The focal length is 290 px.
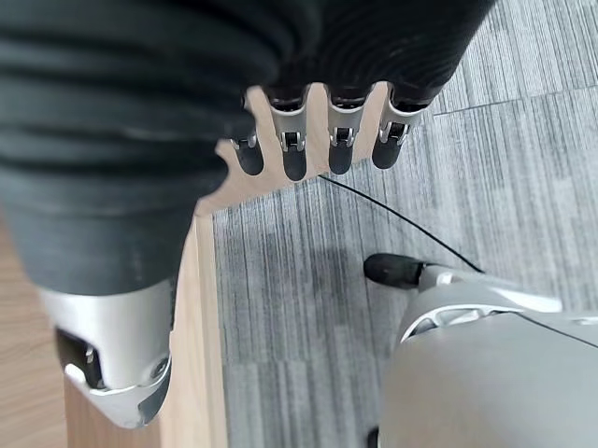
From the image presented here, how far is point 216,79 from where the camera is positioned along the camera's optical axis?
2.00 inches

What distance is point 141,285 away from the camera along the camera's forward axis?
61mm

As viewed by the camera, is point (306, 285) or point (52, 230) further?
point (306, 285)

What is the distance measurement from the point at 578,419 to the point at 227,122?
0.145 metres

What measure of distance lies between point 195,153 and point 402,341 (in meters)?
0.217

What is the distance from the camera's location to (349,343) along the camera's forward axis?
0.599 metres

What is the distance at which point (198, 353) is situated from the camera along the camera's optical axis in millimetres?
607

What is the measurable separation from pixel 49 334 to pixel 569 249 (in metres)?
1.054

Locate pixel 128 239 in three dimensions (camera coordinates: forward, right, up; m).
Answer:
(0.053, -0.028, 0.000)

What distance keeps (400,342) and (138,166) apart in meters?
0.224

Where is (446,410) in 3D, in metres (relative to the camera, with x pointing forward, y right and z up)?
(0.131, 0.072, -0.076)

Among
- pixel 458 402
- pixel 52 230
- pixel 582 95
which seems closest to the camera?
pixel 52 230

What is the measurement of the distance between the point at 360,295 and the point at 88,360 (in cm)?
57.8

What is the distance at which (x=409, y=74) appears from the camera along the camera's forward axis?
0.078 metres

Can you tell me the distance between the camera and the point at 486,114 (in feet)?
1.904

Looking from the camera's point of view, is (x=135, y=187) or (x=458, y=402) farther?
(x=458, y=402)

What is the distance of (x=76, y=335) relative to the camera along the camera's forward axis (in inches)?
2.45

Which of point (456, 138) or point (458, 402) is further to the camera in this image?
point (456, 138)

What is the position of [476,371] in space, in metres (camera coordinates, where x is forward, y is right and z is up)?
(0.138, 0.091, -0.062)

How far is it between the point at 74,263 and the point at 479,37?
0.809 m

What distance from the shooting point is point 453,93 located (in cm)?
59.7

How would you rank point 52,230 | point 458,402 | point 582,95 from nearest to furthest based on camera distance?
point 52,230, point 458,402, point 582,95

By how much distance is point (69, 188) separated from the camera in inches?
1.71
